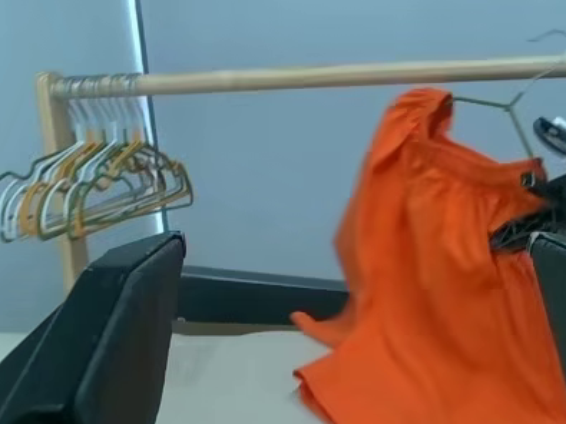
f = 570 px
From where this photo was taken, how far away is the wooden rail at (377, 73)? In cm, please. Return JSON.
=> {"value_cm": 61.2}
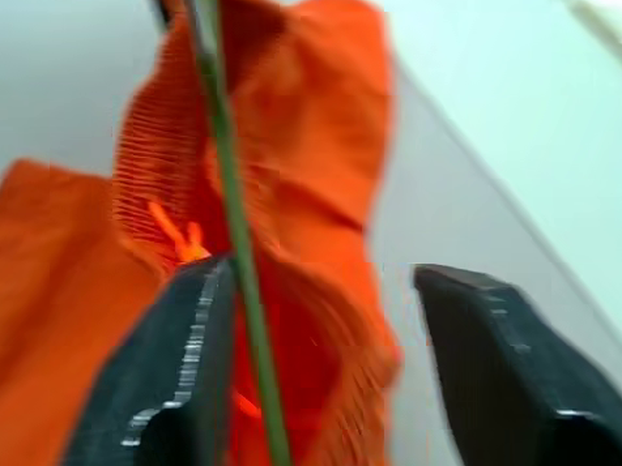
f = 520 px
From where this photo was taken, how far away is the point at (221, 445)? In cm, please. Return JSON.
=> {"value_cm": 7.1}
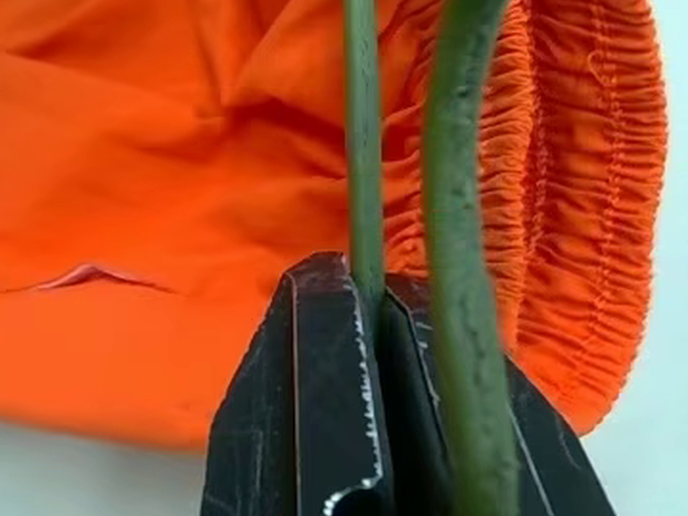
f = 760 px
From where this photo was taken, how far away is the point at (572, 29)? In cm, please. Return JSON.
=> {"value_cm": 11.3}
